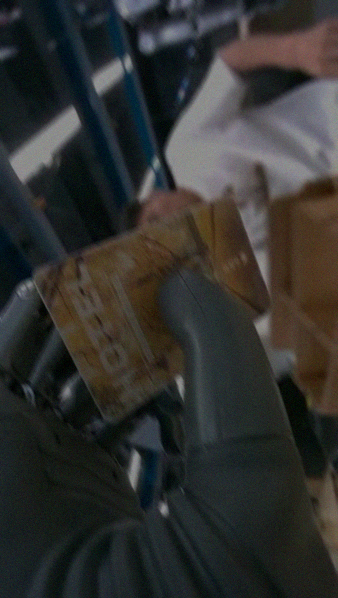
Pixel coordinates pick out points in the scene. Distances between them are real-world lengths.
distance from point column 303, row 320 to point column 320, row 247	6.8 cm
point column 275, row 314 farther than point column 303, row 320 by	4.5 cm
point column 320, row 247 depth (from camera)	23.0 cm
